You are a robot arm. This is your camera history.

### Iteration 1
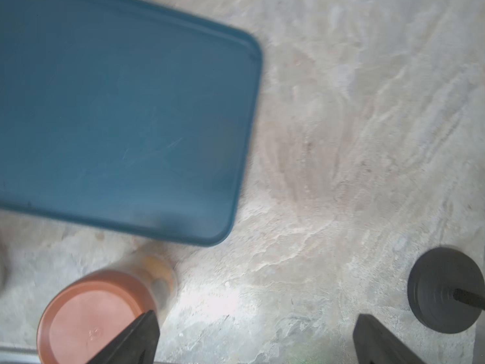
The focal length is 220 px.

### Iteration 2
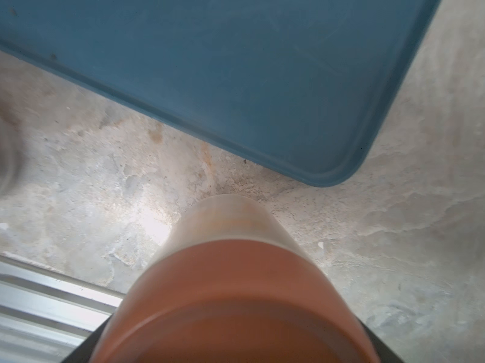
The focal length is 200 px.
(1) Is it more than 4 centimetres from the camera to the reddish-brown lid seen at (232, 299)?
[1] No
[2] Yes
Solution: 2
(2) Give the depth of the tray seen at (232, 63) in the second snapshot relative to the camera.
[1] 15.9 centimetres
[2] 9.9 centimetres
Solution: 1
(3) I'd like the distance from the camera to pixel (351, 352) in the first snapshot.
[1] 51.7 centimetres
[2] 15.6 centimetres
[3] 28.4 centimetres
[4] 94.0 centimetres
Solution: 3
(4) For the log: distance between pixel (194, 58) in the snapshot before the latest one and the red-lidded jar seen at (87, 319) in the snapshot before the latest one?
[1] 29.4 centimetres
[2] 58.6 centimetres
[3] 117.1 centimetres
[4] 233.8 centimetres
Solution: 1
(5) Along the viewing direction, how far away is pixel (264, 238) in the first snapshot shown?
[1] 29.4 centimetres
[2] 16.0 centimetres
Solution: 1
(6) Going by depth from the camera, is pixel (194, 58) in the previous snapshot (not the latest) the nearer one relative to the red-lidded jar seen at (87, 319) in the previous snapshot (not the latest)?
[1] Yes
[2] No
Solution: 2
